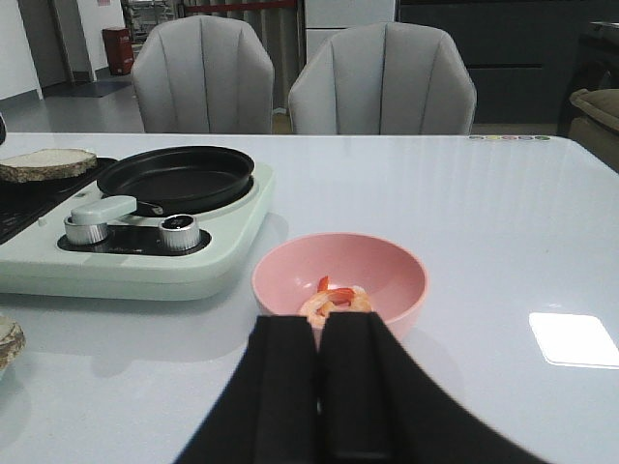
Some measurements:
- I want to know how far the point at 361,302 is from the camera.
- 39.0 cm.
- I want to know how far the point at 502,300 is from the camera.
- 42.2 cm.
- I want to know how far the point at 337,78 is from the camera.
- 128.3 cm.
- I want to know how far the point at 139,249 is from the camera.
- 39.8 cm.
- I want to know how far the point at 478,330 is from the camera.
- 38.7 cm.
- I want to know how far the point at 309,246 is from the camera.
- 40.9 cm.
